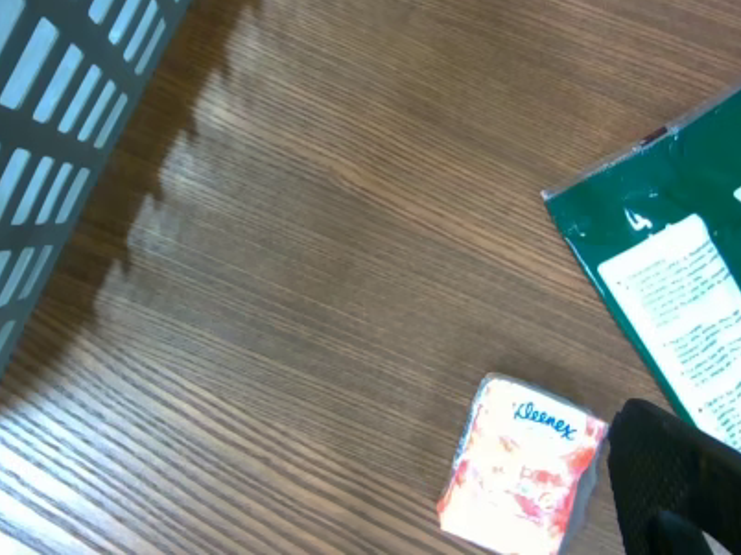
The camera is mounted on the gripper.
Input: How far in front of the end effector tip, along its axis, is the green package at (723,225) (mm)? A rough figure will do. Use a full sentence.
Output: Ignoring sideways offset, the green package is ahead of the fingertips along the gripper's axis by 185mm.
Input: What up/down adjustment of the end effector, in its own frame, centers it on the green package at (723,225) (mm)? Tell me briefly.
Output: You'd move 53mm down.
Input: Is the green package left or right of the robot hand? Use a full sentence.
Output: For alignment with the green package, the direction of travel is right.
